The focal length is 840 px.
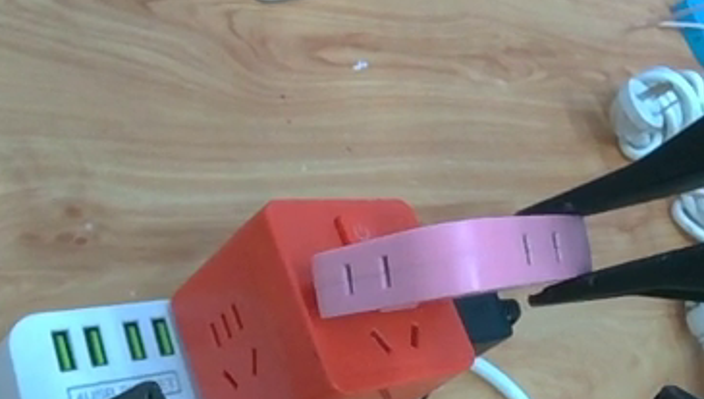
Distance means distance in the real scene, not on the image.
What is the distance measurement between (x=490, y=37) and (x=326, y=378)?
0.353 metres

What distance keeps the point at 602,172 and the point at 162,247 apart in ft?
1.013

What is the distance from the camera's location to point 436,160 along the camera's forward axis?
1.414 feet

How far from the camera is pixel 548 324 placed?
1.380 feet

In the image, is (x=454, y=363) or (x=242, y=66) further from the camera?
(x=242, y=66)

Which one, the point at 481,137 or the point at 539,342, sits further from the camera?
the point at 481,137

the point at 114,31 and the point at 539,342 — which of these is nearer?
the point at 114,31

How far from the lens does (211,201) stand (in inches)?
13.32

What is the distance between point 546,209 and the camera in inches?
8.25

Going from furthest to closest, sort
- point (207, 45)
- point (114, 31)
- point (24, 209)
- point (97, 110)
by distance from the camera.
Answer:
point (207, 45)
point (114, 31)
point (97, 110)
point (24, 209)

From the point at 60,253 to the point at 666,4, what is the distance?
575mm

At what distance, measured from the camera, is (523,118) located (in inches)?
19.52

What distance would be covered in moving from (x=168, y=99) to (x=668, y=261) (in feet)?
0.740

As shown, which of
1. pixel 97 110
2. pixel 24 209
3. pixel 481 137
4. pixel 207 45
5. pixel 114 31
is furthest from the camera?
pixel 481 137

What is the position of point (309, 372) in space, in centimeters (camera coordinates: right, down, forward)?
(-1.1, 4.5, 21.2)

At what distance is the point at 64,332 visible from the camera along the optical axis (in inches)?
9.57

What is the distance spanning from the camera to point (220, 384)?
0.241 meters

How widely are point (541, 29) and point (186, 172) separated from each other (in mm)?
305

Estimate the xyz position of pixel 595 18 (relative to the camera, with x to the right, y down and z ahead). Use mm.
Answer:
(176, -130, 609)

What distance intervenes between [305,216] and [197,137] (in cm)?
13.3

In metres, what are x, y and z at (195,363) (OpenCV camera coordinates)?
(-0.046, 0.049, 0.248)

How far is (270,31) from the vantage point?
405 millimetres

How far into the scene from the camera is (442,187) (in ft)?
1.389
